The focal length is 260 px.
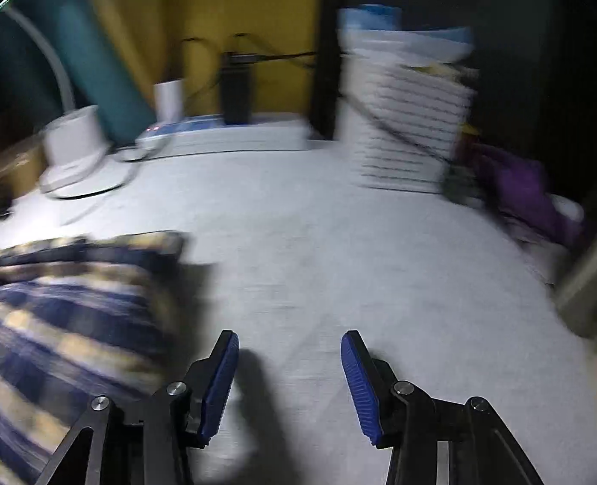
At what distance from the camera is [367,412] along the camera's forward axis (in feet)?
0.228

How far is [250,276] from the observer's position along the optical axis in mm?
153

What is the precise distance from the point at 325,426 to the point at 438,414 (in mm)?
56

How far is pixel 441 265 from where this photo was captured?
17.1 centimetres

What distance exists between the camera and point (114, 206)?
19.3cm

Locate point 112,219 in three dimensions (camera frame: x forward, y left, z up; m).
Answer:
(0.181, 0.156, 0.024)

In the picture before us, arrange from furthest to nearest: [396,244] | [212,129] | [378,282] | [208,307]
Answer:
[212,129] > [396,244] > [378,282] > [208,307]

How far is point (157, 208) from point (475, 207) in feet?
0.993

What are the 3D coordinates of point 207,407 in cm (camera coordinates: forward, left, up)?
(6.3, 2.7, -4.8)

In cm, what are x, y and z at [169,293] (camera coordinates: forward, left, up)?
(11.6, 6.3, -2.4)

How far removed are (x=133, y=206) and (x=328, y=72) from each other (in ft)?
0.783

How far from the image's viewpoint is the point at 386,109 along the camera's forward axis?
18.2cm

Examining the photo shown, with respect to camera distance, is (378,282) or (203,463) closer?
(203,463)

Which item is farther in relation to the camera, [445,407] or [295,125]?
[295,125]

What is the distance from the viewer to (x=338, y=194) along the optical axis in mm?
221

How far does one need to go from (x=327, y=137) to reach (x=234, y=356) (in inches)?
10.76

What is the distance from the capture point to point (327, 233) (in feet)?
0.605

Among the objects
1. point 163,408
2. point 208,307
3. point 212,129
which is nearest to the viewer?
point 163,408

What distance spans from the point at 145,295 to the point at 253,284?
64 mm

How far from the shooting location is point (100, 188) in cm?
21.4

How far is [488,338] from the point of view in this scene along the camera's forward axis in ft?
0.421

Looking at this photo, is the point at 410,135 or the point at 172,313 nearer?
the point at 172,313

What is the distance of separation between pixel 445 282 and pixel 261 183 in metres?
0.168
